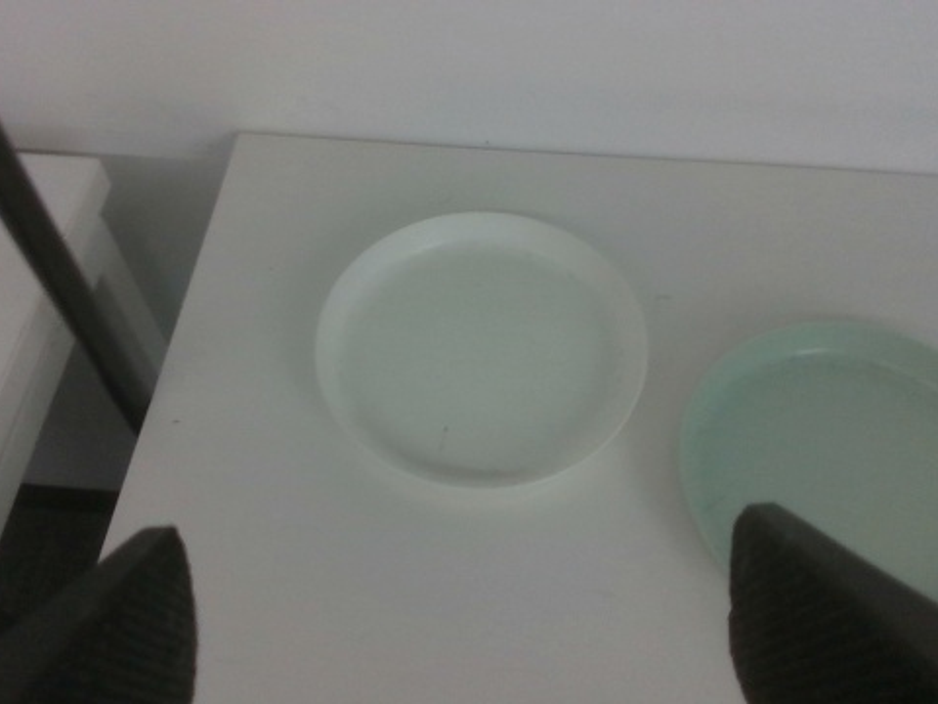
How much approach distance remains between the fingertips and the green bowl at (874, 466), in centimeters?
Around 33.1cm to go.

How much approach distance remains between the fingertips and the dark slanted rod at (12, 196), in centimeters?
Around 26.9cm to go.

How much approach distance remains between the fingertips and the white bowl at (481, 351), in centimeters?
Around 39.2cm to go.

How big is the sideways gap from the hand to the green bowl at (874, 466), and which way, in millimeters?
233mm to the right or so.

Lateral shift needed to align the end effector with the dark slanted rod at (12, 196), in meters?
Just about 0.182m to the left.

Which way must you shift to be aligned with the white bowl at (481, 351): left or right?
For the white bowl at (481, 351), it's right.

